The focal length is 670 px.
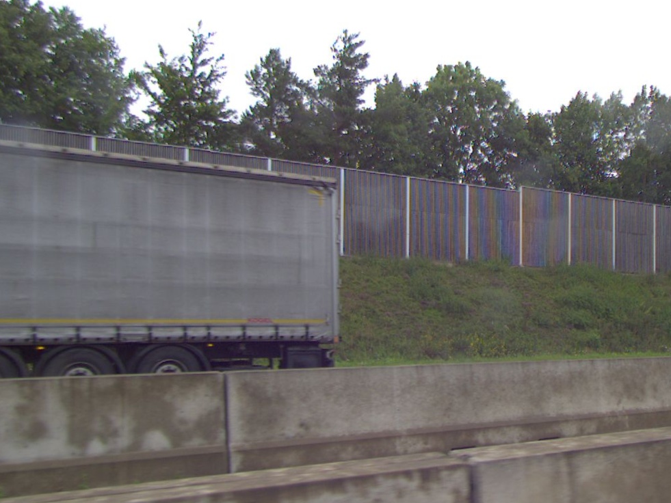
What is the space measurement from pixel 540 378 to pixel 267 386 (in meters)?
3.21

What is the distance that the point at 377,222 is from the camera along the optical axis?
1309 cm

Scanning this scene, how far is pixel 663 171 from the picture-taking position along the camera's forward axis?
48.7 metres

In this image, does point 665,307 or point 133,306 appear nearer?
point 133,306

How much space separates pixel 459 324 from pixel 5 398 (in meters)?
26.3

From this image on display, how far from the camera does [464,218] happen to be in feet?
130

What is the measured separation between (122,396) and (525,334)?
90.0 ft

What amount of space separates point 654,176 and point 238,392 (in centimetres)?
5281

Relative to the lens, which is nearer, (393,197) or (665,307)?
(393,197)

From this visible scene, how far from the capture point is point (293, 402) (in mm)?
6278

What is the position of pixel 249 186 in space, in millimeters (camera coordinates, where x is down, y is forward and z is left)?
(-1076, 12174, 1453)

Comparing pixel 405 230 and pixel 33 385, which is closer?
pixel 33 385

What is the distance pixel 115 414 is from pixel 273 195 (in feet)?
23.0

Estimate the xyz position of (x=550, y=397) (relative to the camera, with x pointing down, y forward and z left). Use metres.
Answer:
(1.61, 7.45, -2.49)

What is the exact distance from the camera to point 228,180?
12.1 metres

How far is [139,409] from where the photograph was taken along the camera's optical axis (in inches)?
227

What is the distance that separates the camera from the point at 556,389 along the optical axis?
7532mm

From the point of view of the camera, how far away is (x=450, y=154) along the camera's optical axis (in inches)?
1703

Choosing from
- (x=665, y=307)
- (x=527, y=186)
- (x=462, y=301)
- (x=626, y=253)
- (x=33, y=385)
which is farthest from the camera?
(x=626, y=253)

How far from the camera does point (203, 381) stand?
604cm

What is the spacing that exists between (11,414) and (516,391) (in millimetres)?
4852

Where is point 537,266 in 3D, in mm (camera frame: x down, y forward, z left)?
(848, 39681, -12281)

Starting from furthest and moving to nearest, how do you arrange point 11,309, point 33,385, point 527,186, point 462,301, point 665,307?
point 527,186 > point 665,307 > point 462,301 > point 11,309 > point 33,385
